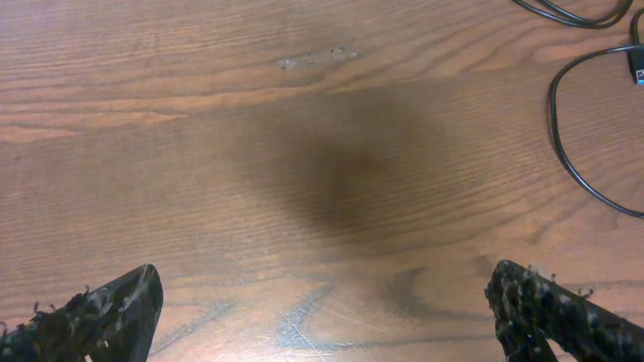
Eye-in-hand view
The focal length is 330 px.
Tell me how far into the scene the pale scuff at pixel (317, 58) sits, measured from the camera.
Around 34.4 centimetres.
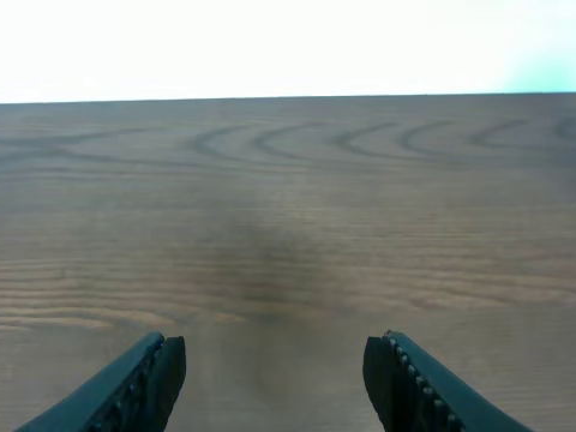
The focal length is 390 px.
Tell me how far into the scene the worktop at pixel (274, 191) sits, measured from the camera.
Around 48.8 centimetres.
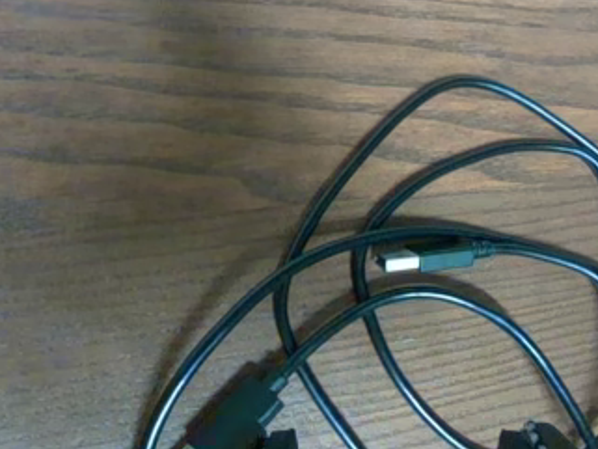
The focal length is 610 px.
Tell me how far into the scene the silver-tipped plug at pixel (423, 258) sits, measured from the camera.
Around 20.3 centimetres.
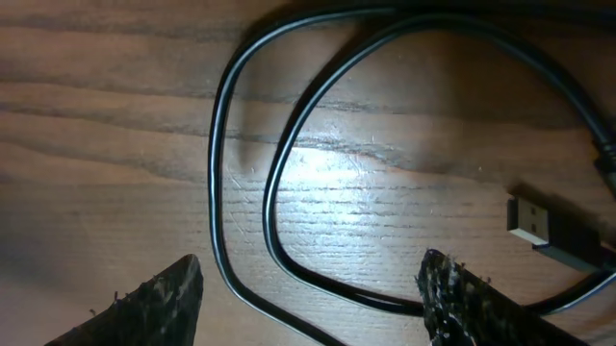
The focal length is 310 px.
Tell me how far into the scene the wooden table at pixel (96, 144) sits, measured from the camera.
Around 11.8 centimetres.
